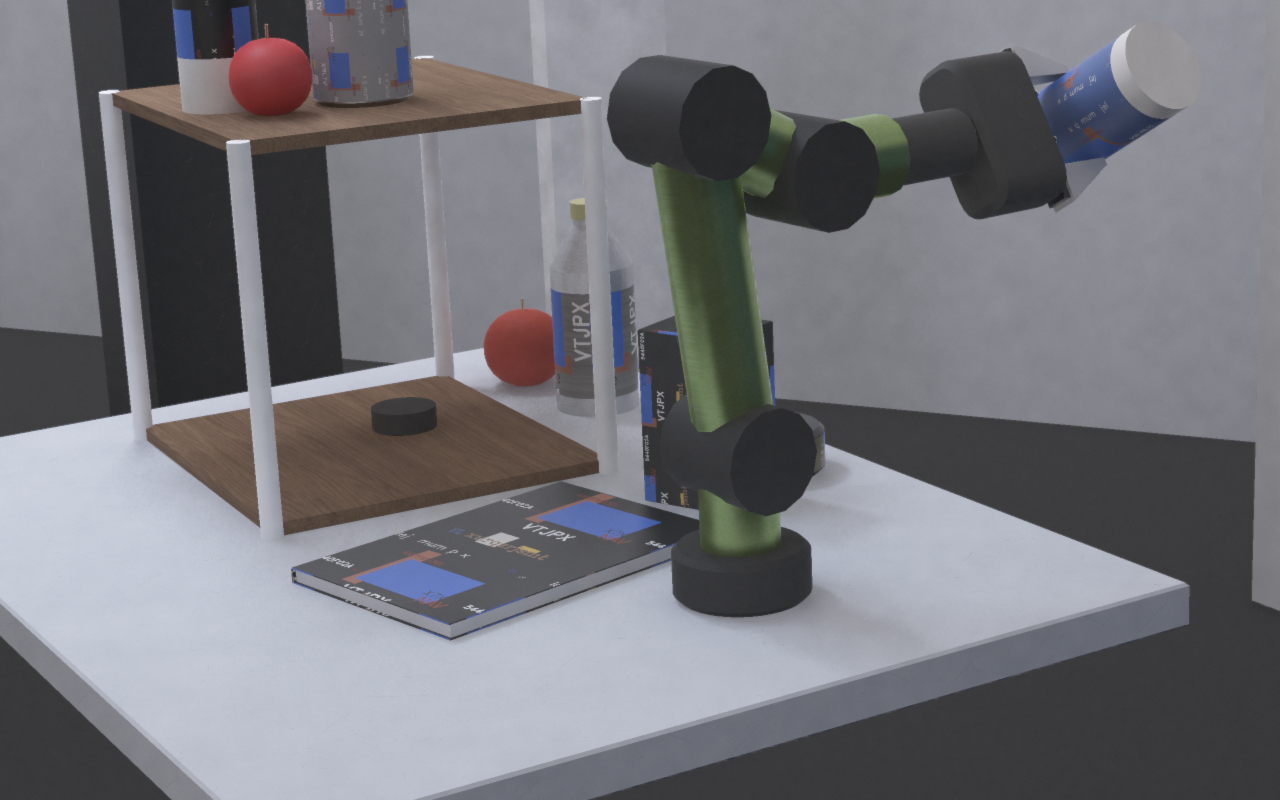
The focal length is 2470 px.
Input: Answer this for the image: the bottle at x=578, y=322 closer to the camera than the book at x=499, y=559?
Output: No
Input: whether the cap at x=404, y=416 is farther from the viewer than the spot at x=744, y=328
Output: Yes
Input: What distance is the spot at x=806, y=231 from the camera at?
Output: About 4.81 meters
